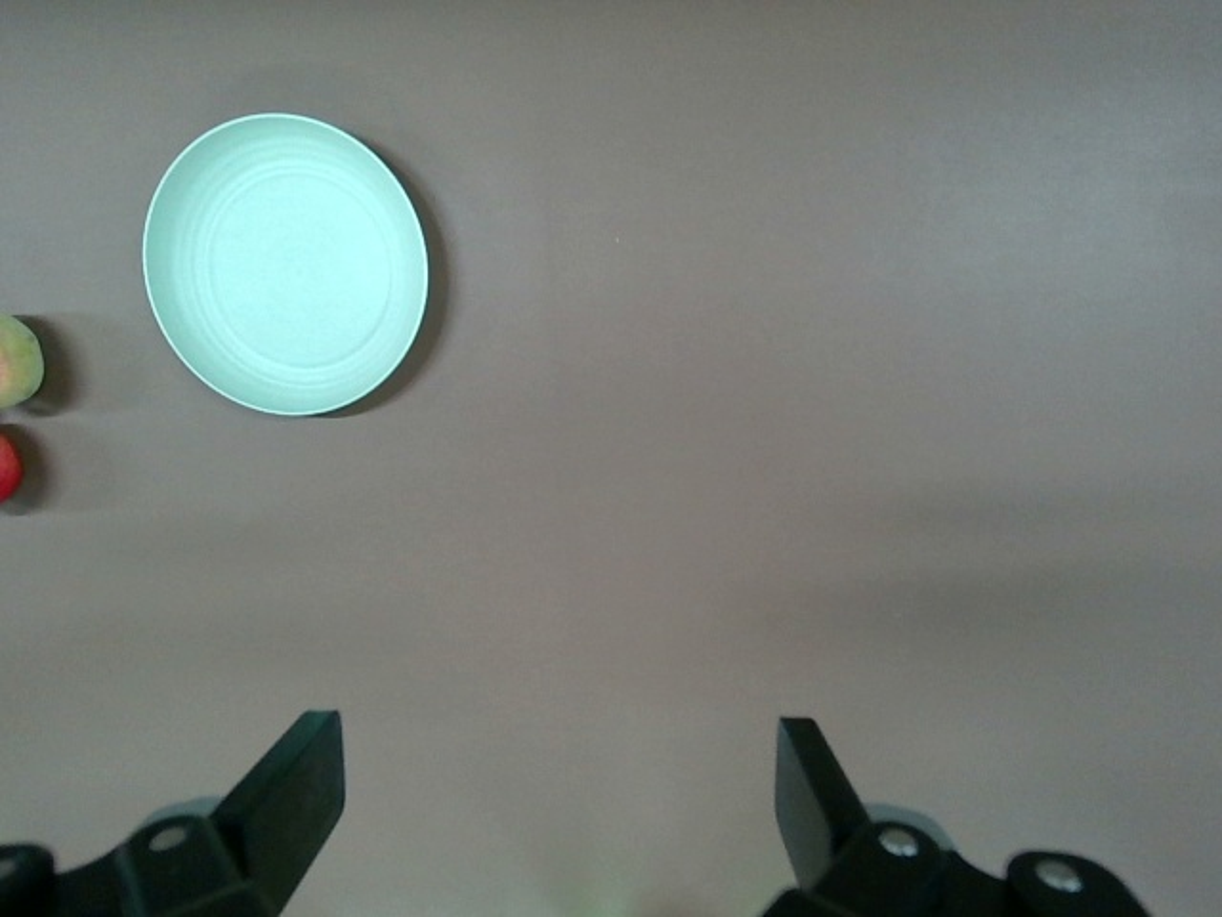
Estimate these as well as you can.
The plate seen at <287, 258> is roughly 224 millimetres across.
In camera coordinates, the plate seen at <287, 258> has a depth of 587 millimetres.
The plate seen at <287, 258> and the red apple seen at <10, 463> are 291 millimetres apart.
